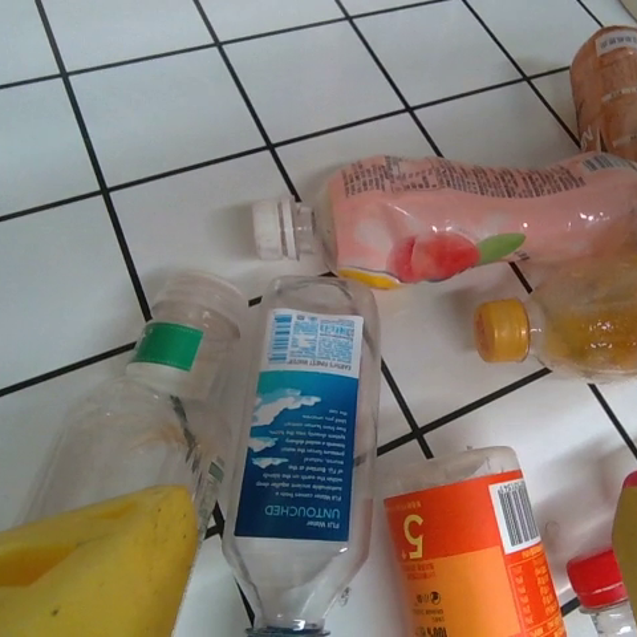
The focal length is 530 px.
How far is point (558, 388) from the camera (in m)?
0.282
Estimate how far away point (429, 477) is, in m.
0.195
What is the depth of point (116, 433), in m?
0.190
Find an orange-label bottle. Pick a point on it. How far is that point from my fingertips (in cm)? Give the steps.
Where the fingertips would meet: at (404, 512), depth: about 9.4 cm
Orange-label bottle: at (469, 550), depth: about 18.3 cm
Forward = object depth - fingertip depth = 18.3 - 9.4 = 8.9 cm
Right of the fingertips: about 2.4 cm
Down from the fingertips: about 4.6 cm
Distance = sqrt(forward^2 + right^2 + down^2) = sqrt(8.9^2 + 2.4^2 + 4.6^2) = 10.3 cm
